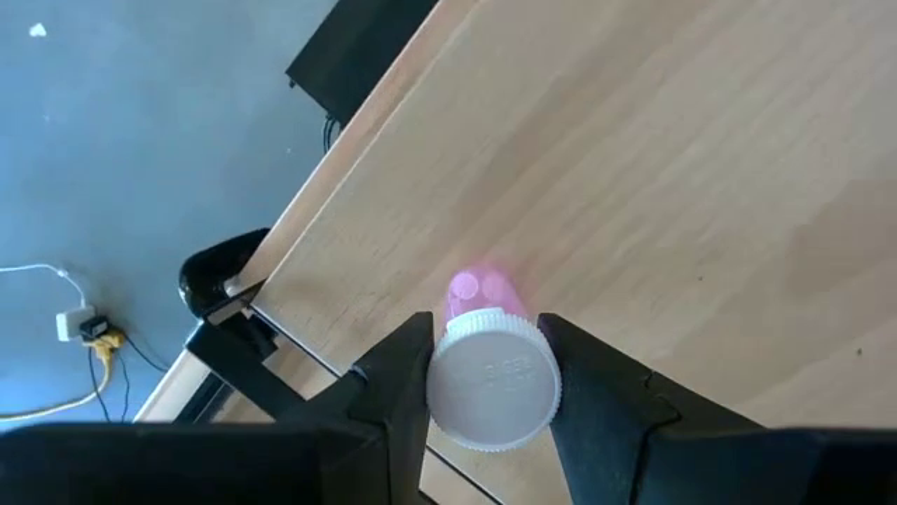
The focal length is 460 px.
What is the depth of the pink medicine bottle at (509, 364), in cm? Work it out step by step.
Real size ≈ 2.5 cm
Edges: (435, 347), (560, 376)
Size in the image = √((560 - 435)² + (376 - 347)²) = 128 px
Distance = focal length · real size / size in the image = 460 · 2.5 / 128 = 9.0 cm
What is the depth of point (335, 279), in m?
0.15
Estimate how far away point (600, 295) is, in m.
0.14
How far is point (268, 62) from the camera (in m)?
1.08
